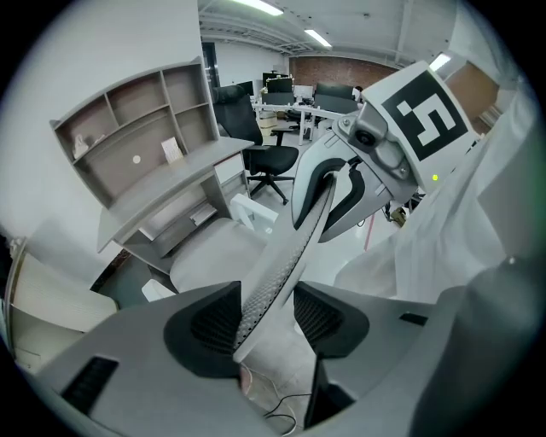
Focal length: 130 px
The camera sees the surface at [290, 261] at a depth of 9.7cm.
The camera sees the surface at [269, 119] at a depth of 269.4cm.
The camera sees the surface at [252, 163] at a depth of 104.1cm.
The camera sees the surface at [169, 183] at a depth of 51.3cm.
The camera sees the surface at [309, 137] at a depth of 265.6cm.
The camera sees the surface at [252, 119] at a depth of 116.5cm.
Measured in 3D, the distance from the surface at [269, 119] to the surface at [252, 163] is 255.4cm.
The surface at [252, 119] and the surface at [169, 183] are 113.4cm apart.
